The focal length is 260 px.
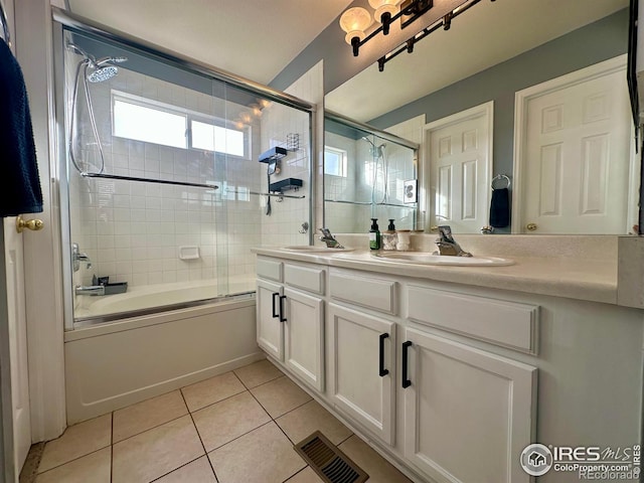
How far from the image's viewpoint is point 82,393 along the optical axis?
1333 mm

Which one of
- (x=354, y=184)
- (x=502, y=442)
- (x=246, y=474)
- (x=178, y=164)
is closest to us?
(x=502, y=442)

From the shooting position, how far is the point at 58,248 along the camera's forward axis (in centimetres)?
124

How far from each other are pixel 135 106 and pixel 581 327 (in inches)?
122

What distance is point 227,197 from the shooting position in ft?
7.91

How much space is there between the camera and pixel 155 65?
81.7 inches

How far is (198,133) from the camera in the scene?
248 centimetres

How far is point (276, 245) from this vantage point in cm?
251

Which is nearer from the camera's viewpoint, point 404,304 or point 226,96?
point 404,304

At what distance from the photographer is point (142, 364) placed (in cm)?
150

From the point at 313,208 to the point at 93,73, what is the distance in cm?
187

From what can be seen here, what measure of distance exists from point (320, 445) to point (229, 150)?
2.32m

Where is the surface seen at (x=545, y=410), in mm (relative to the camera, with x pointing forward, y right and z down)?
(606, 523, 393)

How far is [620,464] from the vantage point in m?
0.53

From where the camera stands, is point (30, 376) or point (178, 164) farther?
point (178, 164)

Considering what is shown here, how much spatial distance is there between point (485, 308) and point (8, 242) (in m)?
1.62

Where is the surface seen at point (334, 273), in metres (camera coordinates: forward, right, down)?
(1.15, 0.06, 0.14)

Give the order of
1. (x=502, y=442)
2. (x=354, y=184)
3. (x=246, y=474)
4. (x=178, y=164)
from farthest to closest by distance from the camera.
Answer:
1. (x=178, y=164)
2. (x=354, y=184)
3. (x=246, y=474)
4. (x=502, y=442)

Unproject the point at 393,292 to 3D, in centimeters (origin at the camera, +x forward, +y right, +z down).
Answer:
(90, 25, 18)

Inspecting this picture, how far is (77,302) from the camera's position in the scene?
4.60ft

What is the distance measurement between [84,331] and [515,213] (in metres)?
2.13

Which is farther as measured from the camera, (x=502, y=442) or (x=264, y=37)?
(x=264, y=37)

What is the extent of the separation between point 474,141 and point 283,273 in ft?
3.85
